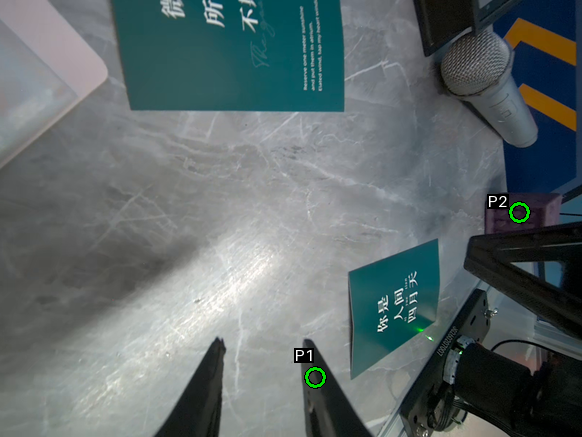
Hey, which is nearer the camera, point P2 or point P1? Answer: point P1
